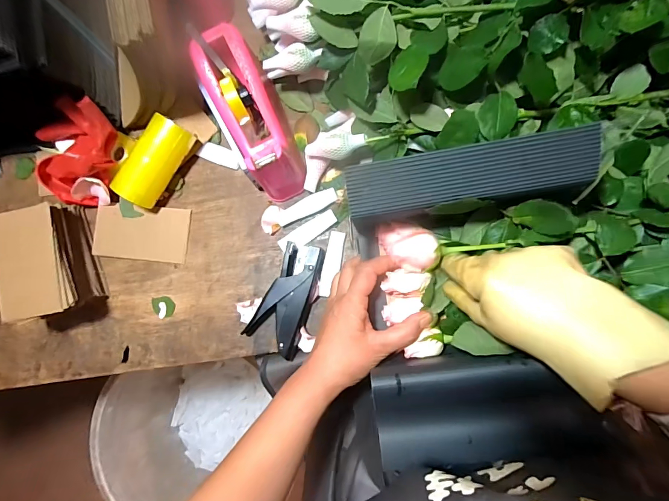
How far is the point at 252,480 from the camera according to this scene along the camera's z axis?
0.328 m

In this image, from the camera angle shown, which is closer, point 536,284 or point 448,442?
point 536,284

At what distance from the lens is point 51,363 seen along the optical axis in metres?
0.537

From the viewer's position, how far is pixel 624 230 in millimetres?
342

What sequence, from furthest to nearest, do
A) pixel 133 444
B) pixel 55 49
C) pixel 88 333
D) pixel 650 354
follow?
pixel 133 444, pixel 88 333, pixel 55 49, pixel 650 354

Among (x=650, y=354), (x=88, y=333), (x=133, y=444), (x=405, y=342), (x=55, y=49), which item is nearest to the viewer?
(x=650, y=354)

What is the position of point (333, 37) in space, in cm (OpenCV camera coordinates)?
(-0.1, -23.8, 41.4)

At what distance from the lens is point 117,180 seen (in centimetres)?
49.3

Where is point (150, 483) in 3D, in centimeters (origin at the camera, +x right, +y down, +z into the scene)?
(-54.5, 69.4, 110.7)

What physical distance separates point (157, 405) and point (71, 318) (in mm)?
752

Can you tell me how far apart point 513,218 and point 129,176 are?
1.519 ft

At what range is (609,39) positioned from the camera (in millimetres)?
378

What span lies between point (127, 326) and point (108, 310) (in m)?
0.039

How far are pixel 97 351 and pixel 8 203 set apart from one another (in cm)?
27.9

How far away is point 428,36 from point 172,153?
0.350 m

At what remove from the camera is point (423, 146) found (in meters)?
0.455

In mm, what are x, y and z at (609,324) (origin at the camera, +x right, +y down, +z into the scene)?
(186, 50, 252)

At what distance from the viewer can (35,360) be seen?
20.99 inches

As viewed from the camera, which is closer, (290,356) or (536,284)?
(536,284)

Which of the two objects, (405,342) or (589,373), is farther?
(405,342)

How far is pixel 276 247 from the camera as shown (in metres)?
0.527

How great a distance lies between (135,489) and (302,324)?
37.45 inches

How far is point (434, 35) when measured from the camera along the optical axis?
1.325 ft
